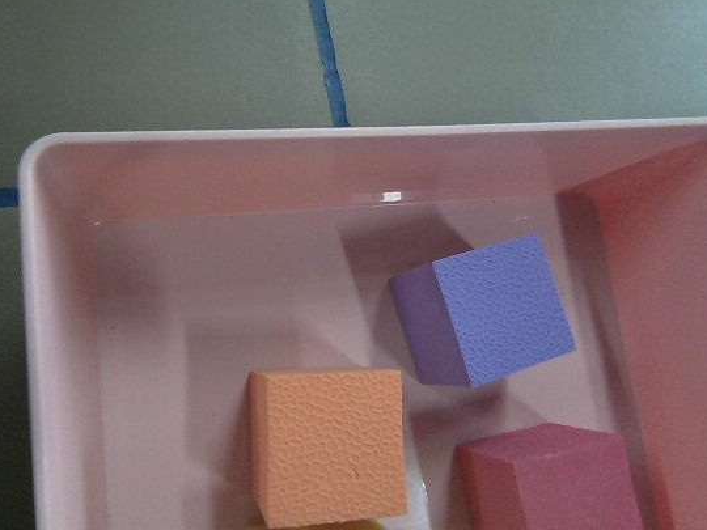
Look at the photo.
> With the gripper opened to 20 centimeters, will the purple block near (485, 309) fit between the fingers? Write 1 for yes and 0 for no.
1
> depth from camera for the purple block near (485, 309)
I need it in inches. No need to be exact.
11 inches
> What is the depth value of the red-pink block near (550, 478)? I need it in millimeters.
278 millimeters
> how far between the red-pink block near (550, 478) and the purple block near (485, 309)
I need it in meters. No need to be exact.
0.08 meters
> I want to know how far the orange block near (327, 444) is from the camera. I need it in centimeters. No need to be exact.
26 centimeters
